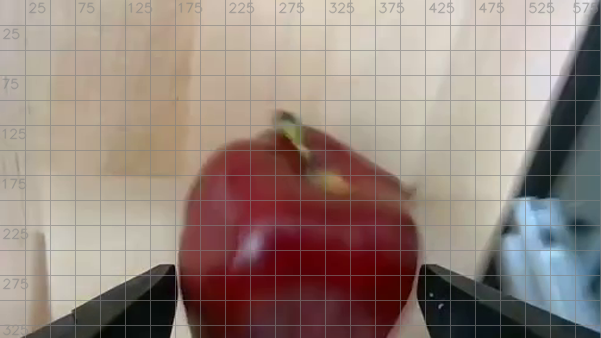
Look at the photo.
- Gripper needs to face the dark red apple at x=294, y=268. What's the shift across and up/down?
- Left: 4 mm, up: 15 mm
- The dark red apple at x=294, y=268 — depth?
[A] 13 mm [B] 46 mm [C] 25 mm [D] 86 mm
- [D]
